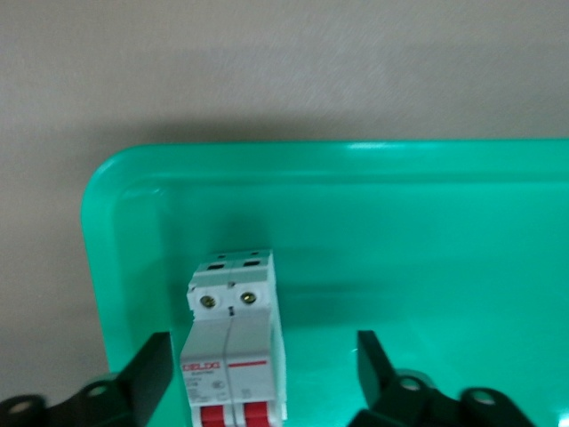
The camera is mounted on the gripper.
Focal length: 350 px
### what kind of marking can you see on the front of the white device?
it has red lettering on the left half and a thin red line on the right half.

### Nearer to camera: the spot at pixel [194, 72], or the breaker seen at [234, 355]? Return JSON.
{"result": "breaker seen at [234, 355]"}

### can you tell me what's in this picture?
a white two-pole circuit breaker with red switches sits in a green tray on a greyish surface, with two black gripper fingers reaching in from the bottom.

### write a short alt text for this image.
black gripper fingers on either side of a white circuit breaker in a green tray.

